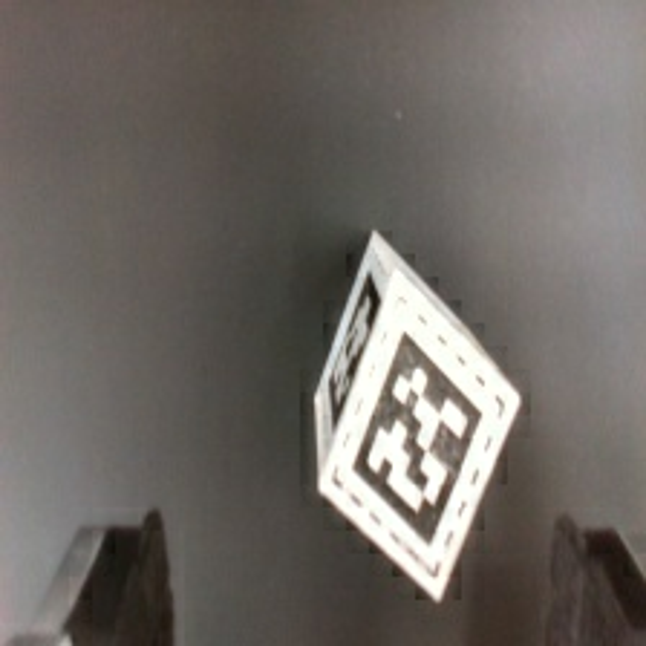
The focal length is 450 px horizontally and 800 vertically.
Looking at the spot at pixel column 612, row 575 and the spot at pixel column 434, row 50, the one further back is the spot at pixel column 434, row 50.
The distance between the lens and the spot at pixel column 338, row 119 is 11 centimeters.
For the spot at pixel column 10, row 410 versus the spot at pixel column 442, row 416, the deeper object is the spot at pixel column 10, row 410.
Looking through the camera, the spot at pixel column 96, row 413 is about 12 centimeters away.
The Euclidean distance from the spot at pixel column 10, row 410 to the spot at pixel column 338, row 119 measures 9 centimeters.
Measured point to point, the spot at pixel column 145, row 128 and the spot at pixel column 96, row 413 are 4 centimeters apart.
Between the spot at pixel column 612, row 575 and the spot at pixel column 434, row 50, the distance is 8 centimeters.
